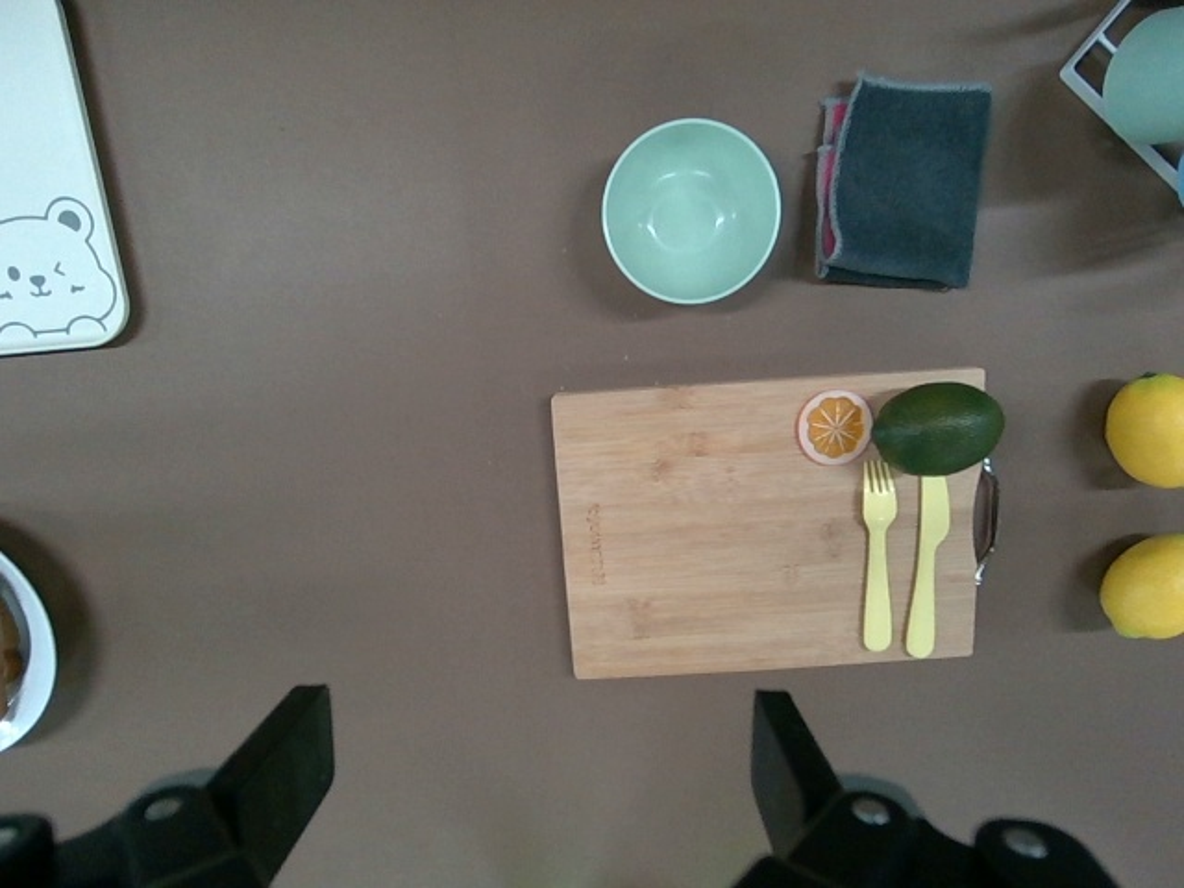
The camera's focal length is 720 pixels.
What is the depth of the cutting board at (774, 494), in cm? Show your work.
Real size: about 23.7 cm
Edge pixels: (767, 382), (785, 666)
Size in pixels = sqrt((785 - 767)^2 + (666 - 382)^2) = 285 px
Distance from the camera = focal length * real size / size in pixels = 720 * 23.7 / 285 = 59.9 cm
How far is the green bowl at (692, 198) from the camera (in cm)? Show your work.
Real size: about 12.0 cm
Edge pixels: (627, 276), (757, 146)
Size in pixels = sqrt((757 - 627)^2 + (276 - 146)^2) = 184 px
Distance from the camera = focal length * real size / size in pixels = 720 * 12.0 / 184 = 47.0 cm
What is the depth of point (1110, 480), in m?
0.56
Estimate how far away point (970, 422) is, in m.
0.48
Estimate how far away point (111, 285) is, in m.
0.55
